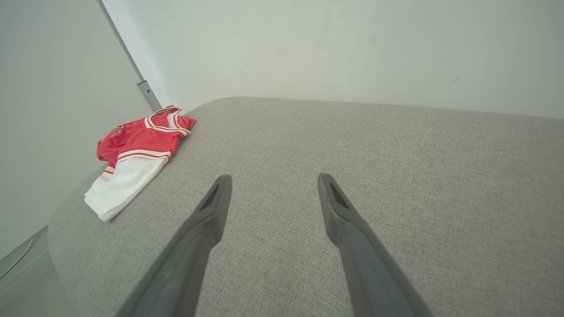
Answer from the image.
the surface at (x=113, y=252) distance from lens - 25 cm
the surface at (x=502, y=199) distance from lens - 17 cm
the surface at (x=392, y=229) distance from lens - 18 cm
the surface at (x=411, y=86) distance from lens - 47 cm
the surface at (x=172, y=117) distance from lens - 47 cm
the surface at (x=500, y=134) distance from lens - 24 cm
